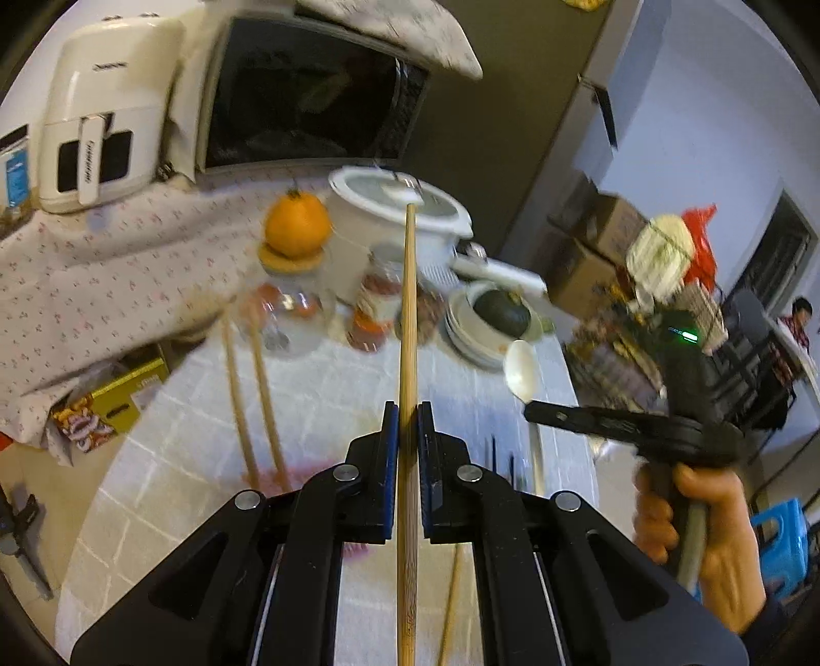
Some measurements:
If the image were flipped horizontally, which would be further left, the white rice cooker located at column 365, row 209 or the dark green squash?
The dark green squash
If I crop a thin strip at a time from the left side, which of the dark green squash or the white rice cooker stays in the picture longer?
The dark green squash
